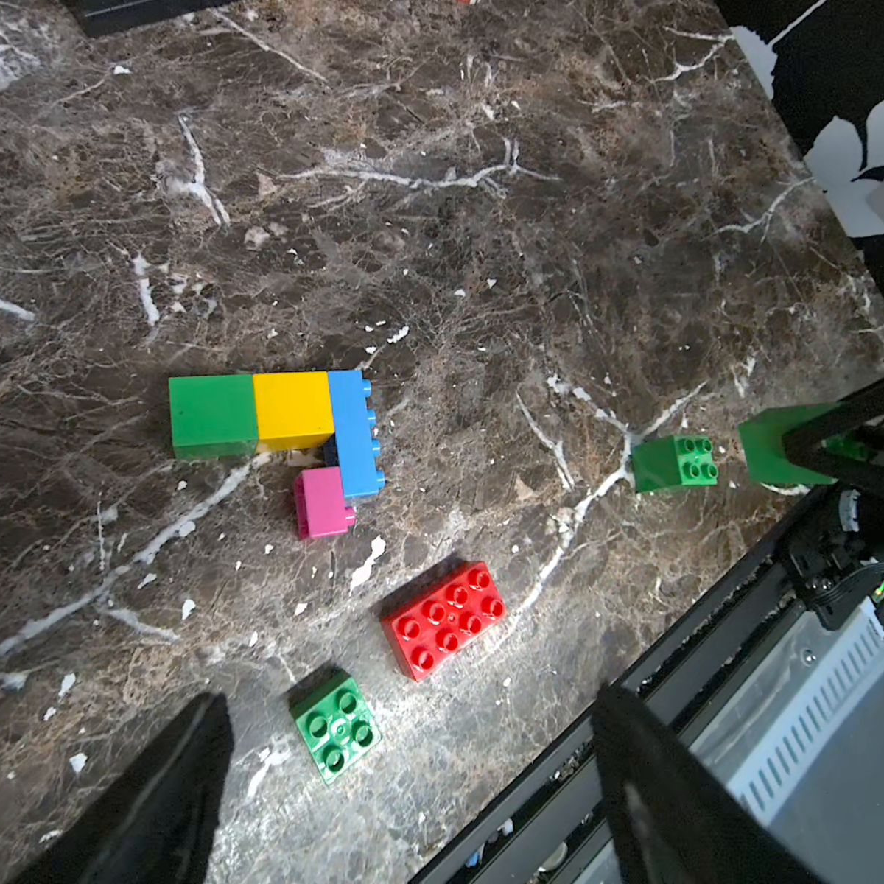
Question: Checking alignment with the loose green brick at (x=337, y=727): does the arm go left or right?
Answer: left

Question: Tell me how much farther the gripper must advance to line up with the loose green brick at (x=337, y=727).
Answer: 87 millimetres.

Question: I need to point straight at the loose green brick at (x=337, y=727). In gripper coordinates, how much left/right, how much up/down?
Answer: Left: 31 millimetres, then down: 136 millimetres.

